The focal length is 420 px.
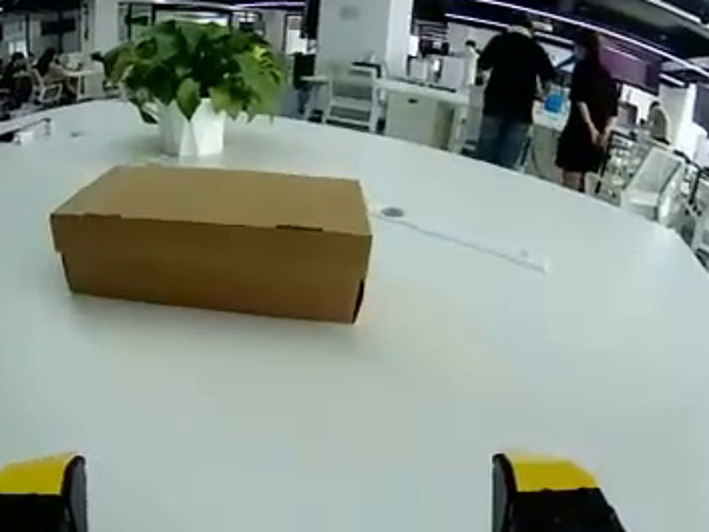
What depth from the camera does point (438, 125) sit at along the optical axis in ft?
10.549

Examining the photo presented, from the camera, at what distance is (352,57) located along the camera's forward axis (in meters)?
5.292

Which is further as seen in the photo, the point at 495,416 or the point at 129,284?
the point at 129,284

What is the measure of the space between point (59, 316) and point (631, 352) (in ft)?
2.000

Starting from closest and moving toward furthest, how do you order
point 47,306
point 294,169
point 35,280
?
point 47,306, point 35,280, point 294,169

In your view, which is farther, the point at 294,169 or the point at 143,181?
the point at 294,169

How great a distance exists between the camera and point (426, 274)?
1.648 ft

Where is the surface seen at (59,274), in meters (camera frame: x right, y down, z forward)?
(-0.325, 0.007, 0.388)

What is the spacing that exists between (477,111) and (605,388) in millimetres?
2952

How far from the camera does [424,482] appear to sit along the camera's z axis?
9.82 inches

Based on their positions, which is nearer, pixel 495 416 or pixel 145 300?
pixel 495 416

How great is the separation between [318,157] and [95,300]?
637mm

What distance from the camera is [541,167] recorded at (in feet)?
9.354

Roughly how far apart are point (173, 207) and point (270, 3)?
6.446 meters

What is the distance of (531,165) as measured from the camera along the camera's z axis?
9.498 feet

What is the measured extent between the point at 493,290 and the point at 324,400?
274 millimetres

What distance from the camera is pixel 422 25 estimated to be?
19.031 ft

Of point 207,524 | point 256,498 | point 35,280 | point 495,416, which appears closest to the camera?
point 207,524

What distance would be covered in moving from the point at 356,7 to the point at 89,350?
19.494 feet

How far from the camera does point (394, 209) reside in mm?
673

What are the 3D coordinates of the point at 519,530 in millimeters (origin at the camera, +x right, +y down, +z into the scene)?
(38, 55, 73)

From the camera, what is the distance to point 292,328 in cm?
37.4

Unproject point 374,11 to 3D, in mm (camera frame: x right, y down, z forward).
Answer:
(392, -3433, 4992)
